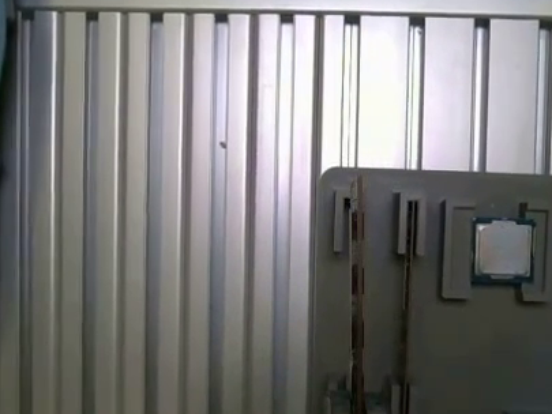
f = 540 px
For my lab report, what is the width of the small square silver CPU? Answer: A grasp on the small square silver CPU requires a jaw opening of about 0.033 metres.
Estimate the distance from the camera to the small square silver CPU. Answer: The small square silver CPU lies at roughly 0.309 metres from the camera.
